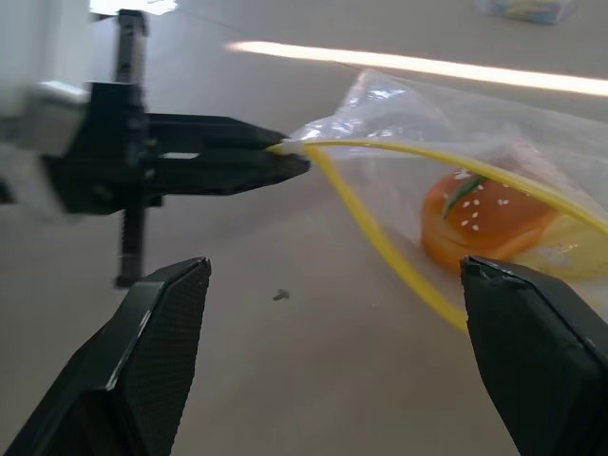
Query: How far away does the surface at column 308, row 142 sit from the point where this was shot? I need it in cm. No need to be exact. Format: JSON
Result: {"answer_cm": 18}
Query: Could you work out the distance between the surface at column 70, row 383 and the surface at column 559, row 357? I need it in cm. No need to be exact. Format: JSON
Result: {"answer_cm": 8}
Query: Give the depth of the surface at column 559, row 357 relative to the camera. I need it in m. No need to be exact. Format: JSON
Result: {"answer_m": 0.06}
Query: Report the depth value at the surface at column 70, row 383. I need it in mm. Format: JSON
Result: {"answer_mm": 57}
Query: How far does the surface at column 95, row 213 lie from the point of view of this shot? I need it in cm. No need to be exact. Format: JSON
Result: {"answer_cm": 16}
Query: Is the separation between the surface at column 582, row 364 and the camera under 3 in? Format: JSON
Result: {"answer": true}
